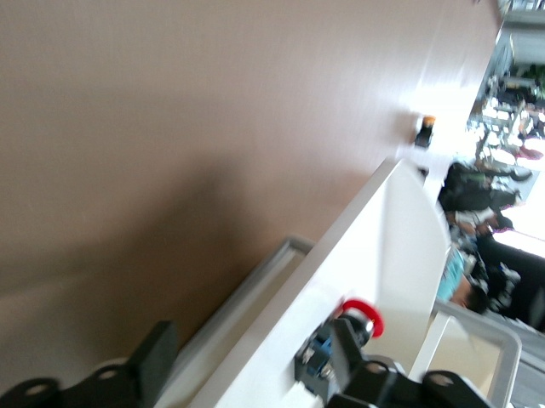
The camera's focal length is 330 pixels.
1. How much farther off is point column 267, row 187 than point column 223, row 165? A rough figure will do.
Approx. 71 millimetres.
2. Between the button at pixel column 361, row 307 and point column 375, row 117, which is nearer the lens?
The button at pixel column 361, row 307.
3. Between point column 367, row 389 and point column 50, row 356, how much farther out is the latter? A rough figure will do.
Approx. 151 millimetres.
4. how far away is point column 1, row 184 from the camera in this shot
A rough figure will do.
Approx. 188 millimetres.
